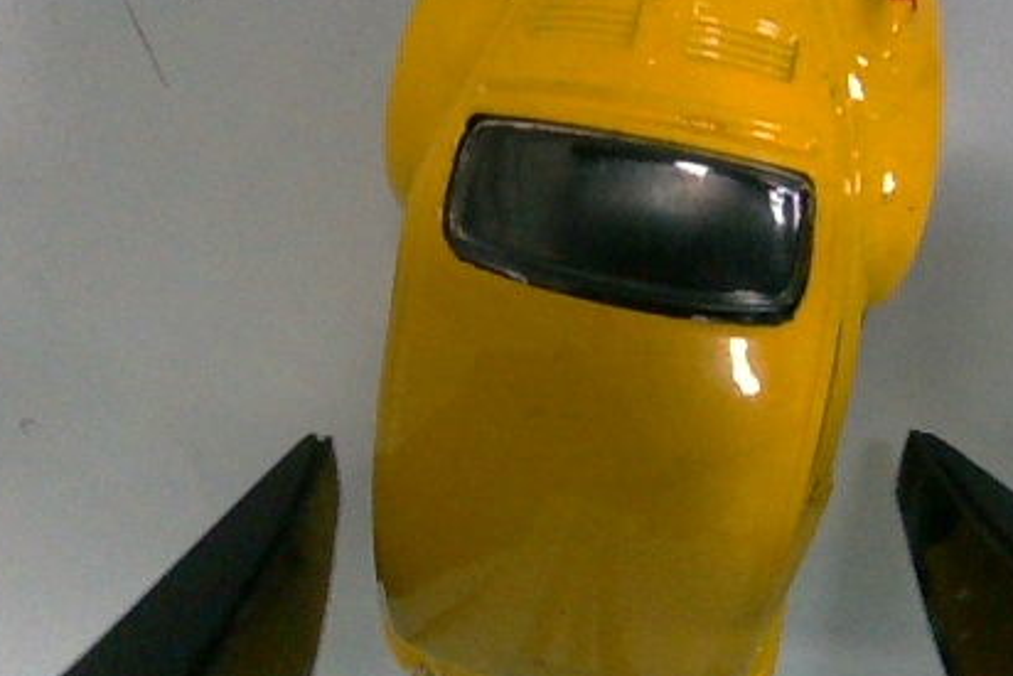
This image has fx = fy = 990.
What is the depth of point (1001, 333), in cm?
10.3
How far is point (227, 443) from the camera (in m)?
0.137
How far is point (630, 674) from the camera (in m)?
0.082
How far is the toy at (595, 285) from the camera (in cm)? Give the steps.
Actual size ≈ 3.7 cm
Edge pixels: (400, 243), (859, 342)
Apparent size = √((859 − 400)² + (342 − 243)²) = 470 px
Distance = focal length × actual size / apparent size = 990 × 3.7 / 470 = 7.8 cm
